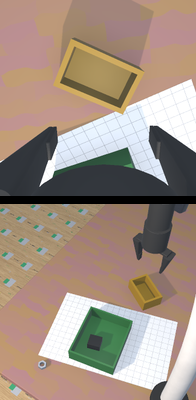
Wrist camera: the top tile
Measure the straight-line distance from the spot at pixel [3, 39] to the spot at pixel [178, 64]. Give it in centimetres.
Straight line: 23.1 cm.
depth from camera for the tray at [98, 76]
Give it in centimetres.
Somewhere near 28.4 cm.
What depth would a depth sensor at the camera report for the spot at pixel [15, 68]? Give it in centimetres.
It's roughly 28.5 cm from the lens.
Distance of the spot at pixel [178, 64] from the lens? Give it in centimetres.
Around 28.2 cm.
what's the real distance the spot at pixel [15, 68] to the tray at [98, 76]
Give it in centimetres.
I'd say 11.1 cm.
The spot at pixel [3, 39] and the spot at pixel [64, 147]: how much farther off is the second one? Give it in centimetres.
Something like 4.8 cm.
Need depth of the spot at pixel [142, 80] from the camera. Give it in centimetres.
About 28.9 cm from the camera.
